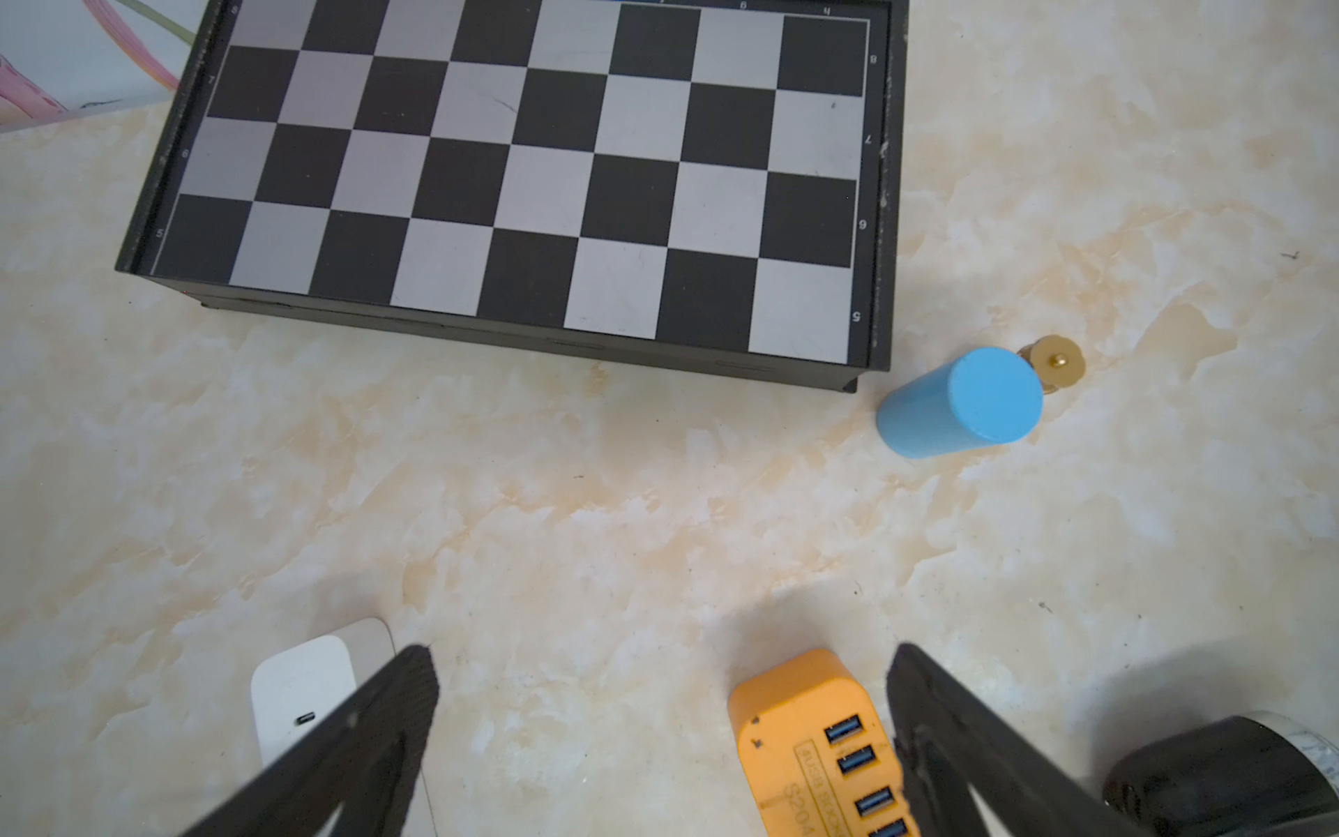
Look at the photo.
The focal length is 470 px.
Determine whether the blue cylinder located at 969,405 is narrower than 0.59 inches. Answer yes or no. no
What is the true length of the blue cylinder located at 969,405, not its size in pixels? 2.3 inches
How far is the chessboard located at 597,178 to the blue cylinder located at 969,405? 6.2 inches
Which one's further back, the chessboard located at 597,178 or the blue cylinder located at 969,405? the chessboard
